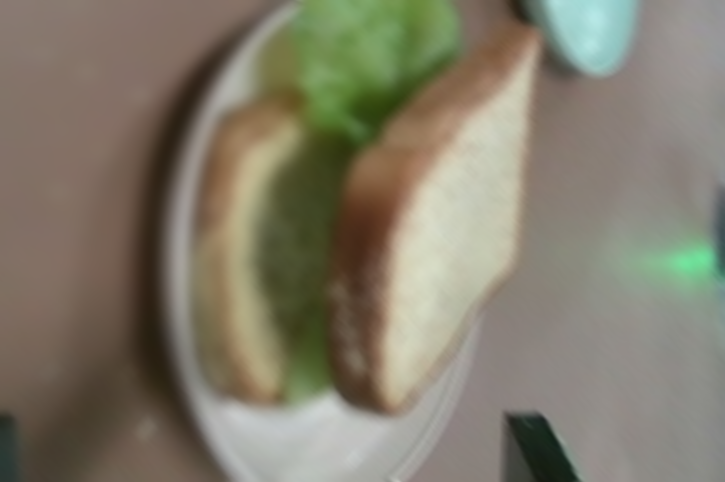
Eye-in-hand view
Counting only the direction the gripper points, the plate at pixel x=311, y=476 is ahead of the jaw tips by 15 centimeters.
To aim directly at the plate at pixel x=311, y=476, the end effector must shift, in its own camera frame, down.
